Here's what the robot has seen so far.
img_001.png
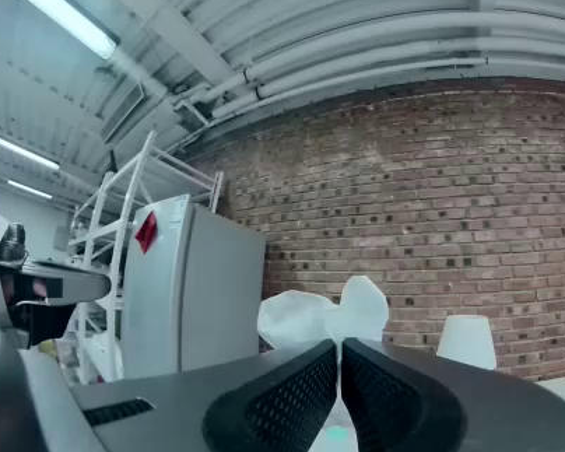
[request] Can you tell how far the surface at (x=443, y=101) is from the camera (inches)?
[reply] The camera sees the surface at (x=443, y=101) at a depth of 36.5 inches.
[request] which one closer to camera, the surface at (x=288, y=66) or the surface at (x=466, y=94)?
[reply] Out of the surface at (x=288, y=66) and the surface at (x=466, y=94), closest to the camera is the surface at (x=466, y=94).
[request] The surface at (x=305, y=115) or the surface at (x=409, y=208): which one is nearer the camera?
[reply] From the camera's viewpoint, the closer of the surface at (x=305, y=115) and the surface at (x=409, y=208) is the surface at (x=409, y=208).
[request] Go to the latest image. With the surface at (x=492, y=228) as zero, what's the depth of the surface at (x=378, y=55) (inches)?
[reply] The surface at (x=378, y=55) sits deeper in the scene than the surface at (x=492, y=228), by 12.4 inches.
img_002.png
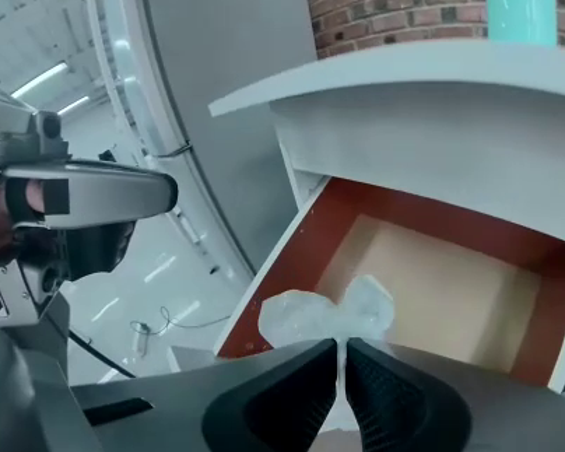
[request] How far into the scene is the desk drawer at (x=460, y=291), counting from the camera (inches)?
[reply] The desk drawer at (x=460, y=291) sits 7.1 inches from the camera.
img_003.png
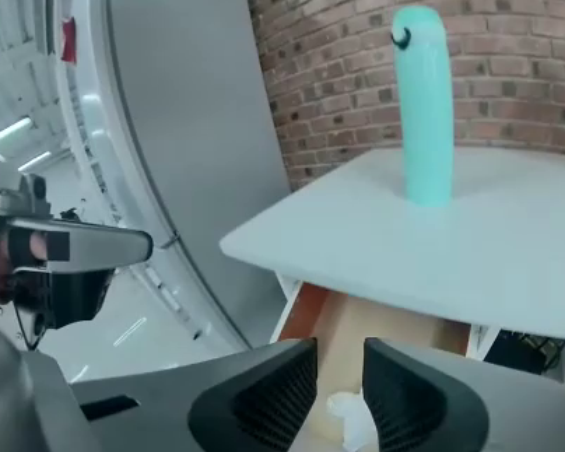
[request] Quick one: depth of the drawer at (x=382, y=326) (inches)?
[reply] The depth of the drawer at (x=382, y=326) is 12.7 inches.
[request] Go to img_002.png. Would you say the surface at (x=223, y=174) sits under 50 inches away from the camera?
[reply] yes
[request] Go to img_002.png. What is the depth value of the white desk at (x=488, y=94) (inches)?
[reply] From where the picture was taken, the white desk at (x=488, y=94) is about 2.3 inches away.
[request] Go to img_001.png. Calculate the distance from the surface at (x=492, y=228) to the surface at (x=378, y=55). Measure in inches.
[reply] The distance from the surface at (x=492, y=228) to the surface at (x=378, y=55) is 45.6 inches.
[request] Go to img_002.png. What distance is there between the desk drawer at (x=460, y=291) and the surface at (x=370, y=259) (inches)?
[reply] The direct distance between the desk drawer at (x=460, y=291) and the surface at (x=370, y=259) works out to 5.1 inches.
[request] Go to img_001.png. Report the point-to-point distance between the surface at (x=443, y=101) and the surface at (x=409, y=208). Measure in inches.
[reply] The estimated distance from the surface at (x=409, y=208) to the surface at (x=443, y=101) is 30.3 inches.
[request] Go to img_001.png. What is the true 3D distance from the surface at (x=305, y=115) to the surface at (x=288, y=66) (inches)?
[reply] Between the surface at (x=305, y=115) and the surface at (x=288, y=66), the distance is 14.1 inches.
